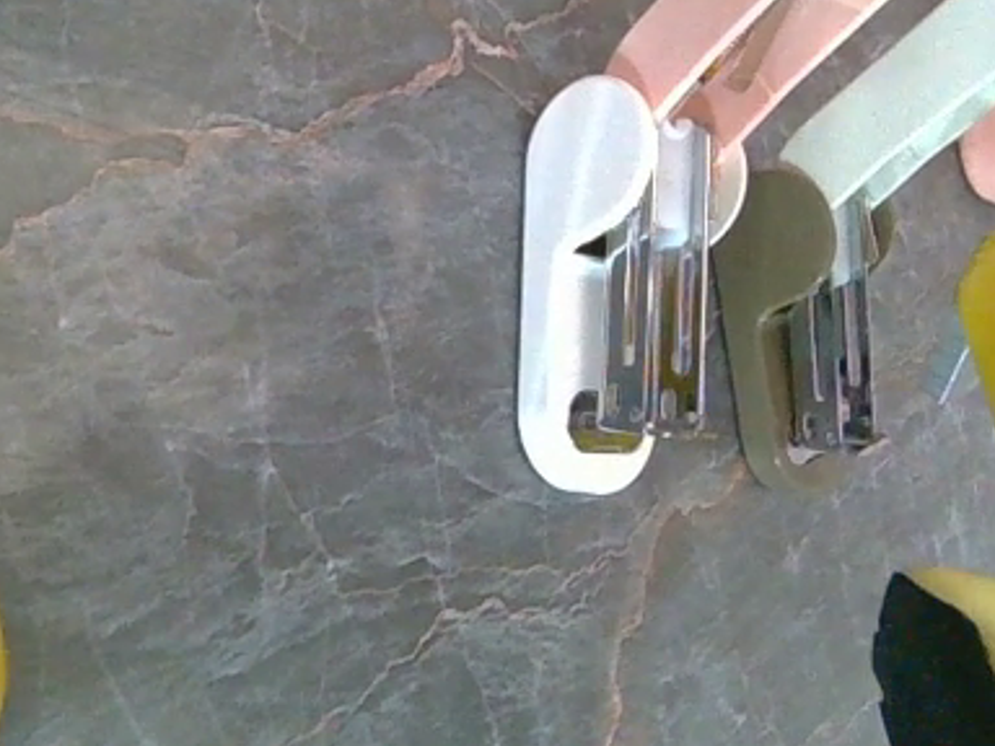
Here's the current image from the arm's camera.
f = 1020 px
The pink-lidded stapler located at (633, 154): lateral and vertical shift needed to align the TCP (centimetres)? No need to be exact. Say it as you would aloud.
right by three centimetres and up by two centimetres
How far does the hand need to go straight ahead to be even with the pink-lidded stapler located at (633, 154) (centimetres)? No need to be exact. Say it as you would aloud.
eight centimetres
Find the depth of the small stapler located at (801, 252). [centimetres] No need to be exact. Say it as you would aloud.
nineteen centimetres
